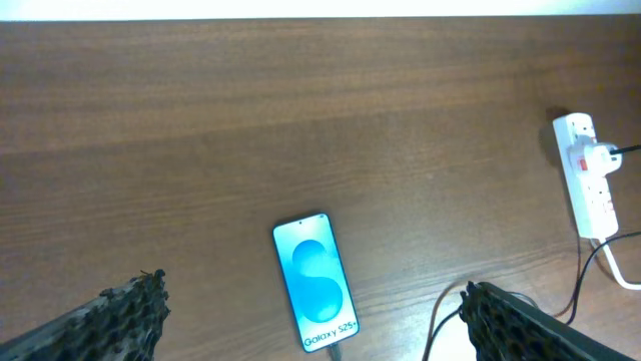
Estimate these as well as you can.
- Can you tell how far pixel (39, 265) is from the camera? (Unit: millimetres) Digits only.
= 334
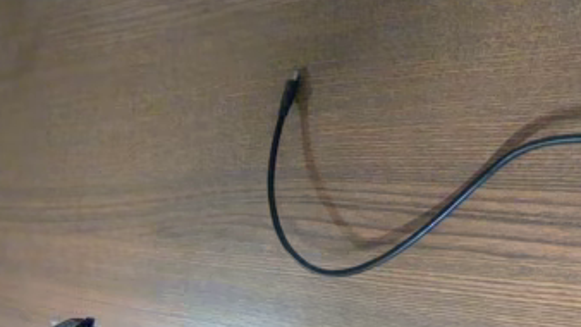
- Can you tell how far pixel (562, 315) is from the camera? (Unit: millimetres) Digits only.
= 275
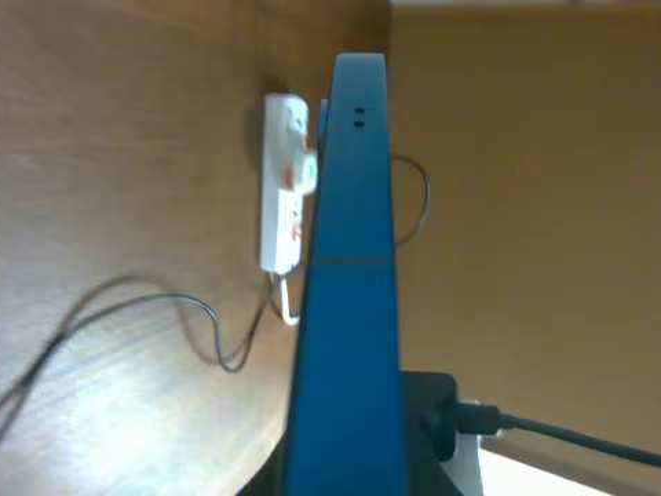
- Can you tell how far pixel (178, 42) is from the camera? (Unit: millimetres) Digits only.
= 383
